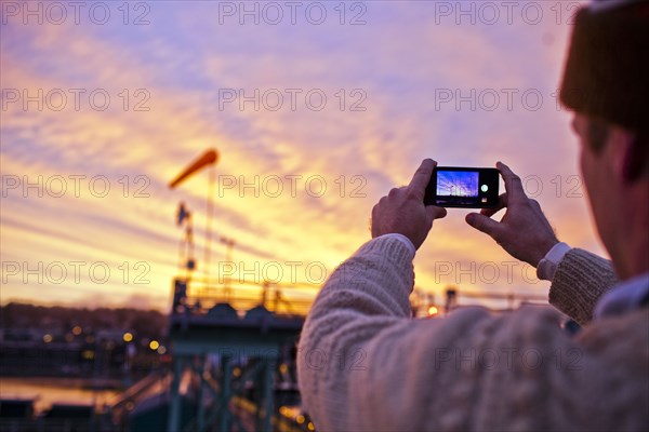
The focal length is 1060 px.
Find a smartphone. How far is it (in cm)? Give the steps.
Location: (463, 187)
Opposite edges: (426, 188), (498, 187)
Apparent span = sqrt((498 - 426)^2 + (188 - 187)^2) = 72 px
Real span ≈ 11.8 cm
Distance = focal length * real span / apparent span = 1060 * 11.8 / 72 = 173.7 cm
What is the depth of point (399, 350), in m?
1.21
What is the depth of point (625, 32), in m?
1.18
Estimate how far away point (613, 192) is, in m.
1.20
